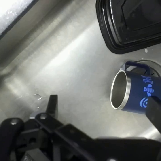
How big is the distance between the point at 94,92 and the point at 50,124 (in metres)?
0.32

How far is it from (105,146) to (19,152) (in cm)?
5.6

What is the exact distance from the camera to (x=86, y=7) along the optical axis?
373mm

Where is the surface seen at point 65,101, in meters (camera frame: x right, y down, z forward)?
(-0.039, 0.054, 0.423)

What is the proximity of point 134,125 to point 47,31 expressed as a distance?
32.5cm

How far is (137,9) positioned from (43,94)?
0.940ft

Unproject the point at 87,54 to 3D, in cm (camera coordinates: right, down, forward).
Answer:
(1.7, -6.3, 39.4)

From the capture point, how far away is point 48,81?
1.342ft

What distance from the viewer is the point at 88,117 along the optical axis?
43.5cm

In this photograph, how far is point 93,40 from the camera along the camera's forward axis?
388 millimetres

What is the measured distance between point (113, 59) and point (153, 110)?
0.860 ft

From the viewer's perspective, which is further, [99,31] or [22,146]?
[99,31]

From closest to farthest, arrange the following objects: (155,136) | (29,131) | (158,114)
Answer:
(29,131) < (158,114) < (155,136)

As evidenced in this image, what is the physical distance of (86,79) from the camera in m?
0.41

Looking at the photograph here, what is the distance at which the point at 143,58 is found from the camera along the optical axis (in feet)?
1.33

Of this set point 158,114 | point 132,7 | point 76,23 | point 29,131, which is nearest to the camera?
point 29,131

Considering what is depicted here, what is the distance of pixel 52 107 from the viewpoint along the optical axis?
0.426 feet

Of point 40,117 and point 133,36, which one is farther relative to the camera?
point 133,36

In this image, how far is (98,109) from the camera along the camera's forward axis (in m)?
0.43

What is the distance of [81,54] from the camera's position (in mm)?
394

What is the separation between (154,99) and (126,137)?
0.32m

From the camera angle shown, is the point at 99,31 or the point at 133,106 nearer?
the point at 133,106

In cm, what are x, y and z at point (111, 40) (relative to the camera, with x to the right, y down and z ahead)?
(7.1, -9.2, 37.8)
